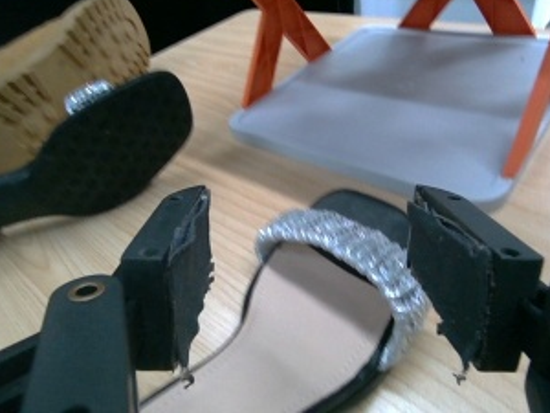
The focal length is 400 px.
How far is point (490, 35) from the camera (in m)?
0.411
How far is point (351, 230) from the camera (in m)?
0.190
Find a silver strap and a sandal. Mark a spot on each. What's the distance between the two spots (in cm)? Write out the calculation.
Silver strap: at (321, 228), depth ≈ 19.4 cm
Sandal: at (338, 300), depth ≈ 19.7 cm
Offset in the image plane ≈ 3.7 cm
Depth offset = 19.7 - 19.4 = 0.3 cm
Total distance = sqrt(offset in the image plane^2 + depth offset^2) = sqrt(3.7^2 + 0.3^2) = 3.7 cm
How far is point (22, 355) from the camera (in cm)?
6.2
